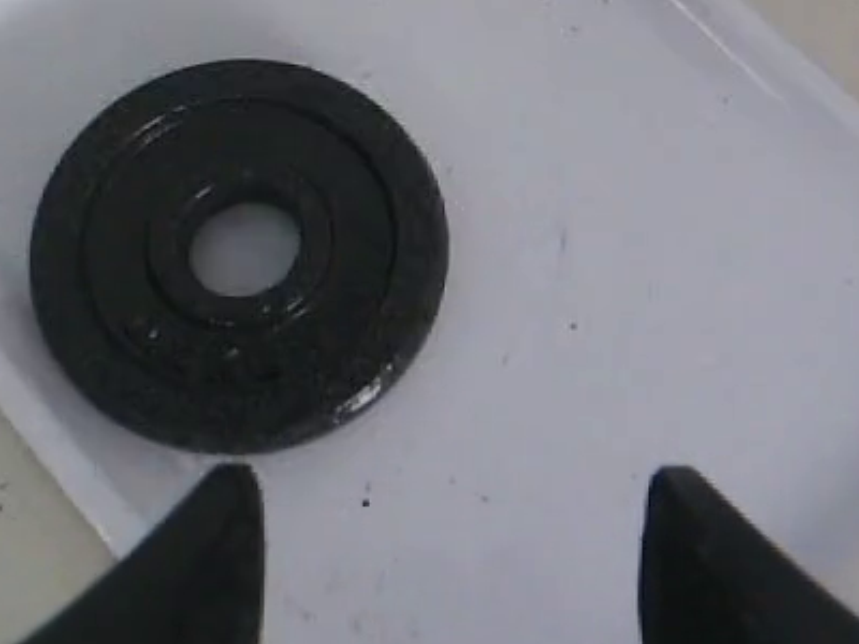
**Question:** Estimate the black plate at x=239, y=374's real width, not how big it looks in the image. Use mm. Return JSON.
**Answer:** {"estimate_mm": 93}

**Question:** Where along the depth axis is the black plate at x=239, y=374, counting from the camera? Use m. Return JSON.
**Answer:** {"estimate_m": 0.231}

